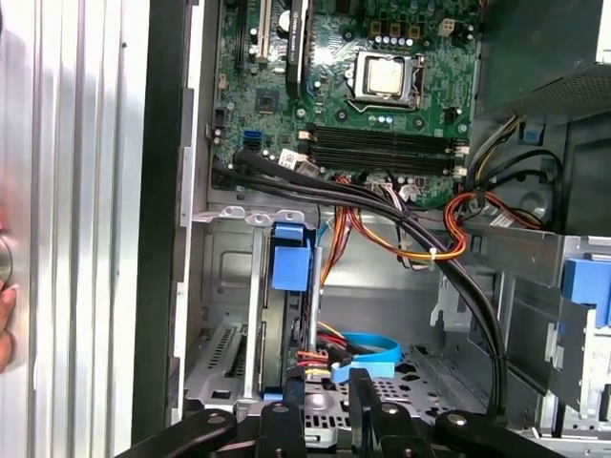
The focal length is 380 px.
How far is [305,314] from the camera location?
0.240m

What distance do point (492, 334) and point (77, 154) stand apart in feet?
1.317

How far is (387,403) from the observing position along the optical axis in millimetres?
113

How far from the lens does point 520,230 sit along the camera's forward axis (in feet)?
0.875

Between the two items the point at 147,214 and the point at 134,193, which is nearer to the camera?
the point at 147,214

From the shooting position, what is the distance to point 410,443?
3.57 inches

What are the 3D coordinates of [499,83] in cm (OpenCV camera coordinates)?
(17.4, -13.5, 33.5)

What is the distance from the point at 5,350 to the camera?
1.203 ft

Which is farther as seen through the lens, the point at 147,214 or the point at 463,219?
the point at 463,219

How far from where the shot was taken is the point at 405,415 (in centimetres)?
10.4

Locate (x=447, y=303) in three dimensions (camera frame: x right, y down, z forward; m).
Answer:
(0.127, 0.063, 0.337)

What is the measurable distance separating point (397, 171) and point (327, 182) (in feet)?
0.306

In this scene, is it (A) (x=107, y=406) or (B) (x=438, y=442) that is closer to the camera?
(B) (x=438, y=442)

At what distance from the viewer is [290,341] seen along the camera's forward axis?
235mm

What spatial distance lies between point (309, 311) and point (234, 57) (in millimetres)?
250

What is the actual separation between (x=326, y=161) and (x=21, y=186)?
11.84 inches

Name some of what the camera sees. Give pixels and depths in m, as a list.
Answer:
- disk (289,285): 0.228 m

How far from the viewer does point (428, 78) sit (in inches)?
14.29
